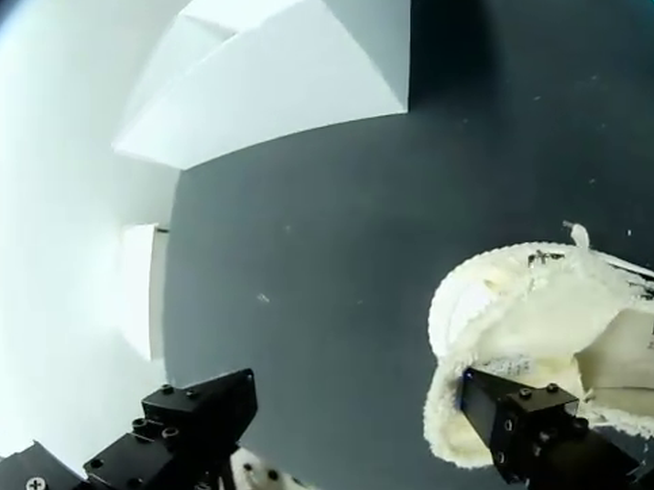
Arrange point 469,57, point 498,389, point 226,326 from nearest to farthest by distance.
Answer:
point 498,389
point 469,57
point 226,326

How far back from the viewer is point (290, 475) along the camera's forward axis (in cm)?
24.7

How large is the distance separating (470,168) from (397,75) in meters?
0.099

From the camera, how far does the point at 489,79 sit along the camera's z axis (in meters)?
0.187

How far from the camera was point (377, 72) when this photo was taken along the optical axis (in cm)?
17.7

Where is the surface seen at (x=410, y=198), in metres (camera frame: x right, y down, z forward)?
(0.065, -0.037, 0.215)

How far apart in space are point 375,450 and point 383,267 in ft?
0.528

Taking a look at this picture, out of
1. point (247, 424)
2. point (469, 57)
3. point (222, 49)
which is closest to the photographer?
point (247, 424)

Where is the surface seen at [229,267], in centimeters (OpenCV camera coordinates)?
(-11.5, 2.4, 32.4)

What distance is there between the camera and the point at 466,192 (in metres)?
0.191

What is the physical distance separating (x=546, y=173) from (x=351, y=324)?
0.641 ft

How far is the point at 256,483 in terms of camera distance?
3.921ft

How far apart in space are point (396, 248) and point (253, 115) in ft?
0.608

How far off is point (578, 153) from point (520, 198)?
2.60 inches

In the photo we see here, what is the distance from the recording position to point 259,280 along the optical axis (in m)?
0.293

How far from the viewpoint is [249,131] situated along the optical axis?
29.1cm

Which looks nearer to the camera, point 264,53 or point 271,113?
point 264,53

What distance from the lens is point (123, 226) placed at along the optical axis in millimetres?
1010

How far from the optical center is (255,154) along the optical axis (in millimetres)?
324

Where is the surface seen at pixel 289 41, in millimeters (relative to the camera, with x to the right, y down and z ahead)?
(-28, -131, 149)

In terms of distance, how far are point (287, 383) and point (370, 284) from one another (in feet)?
0.439

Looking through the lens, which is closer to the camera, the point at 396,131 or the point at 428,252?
the point at 428,252
